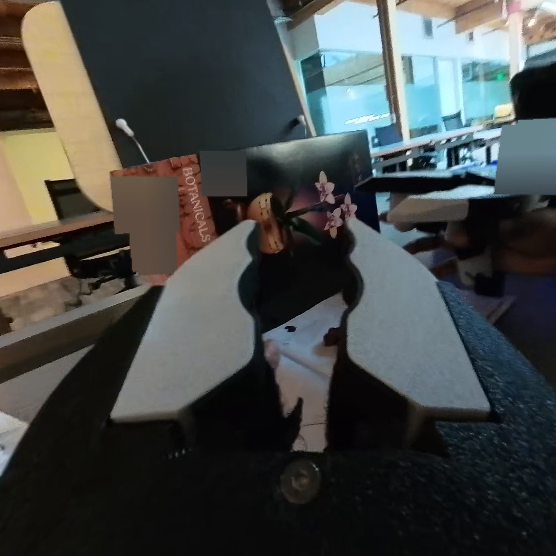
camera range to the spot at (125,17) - 38 centimetres
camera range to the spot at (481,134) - 364 centimetres
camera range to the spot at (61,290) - 363 centimetres
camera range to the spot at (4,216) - 405 centimetres
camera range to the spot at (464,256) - 27 centimetres
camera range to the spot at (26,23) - 33 centimetres
